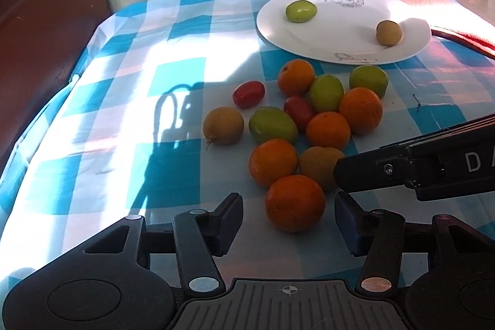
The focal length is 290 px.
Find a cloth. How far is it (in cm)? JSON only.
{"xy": [123, 148], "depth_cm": 21.0}
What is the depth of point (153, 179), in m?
0.191
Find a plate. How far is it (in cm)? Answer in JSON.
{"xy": [341, 32], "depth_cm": 32.1}
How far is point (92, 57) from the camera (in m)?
0.324
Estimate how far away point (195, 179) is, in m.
0.192
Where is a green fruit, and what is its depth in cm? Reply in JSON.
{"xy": [269, 123], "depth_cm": 19.6}
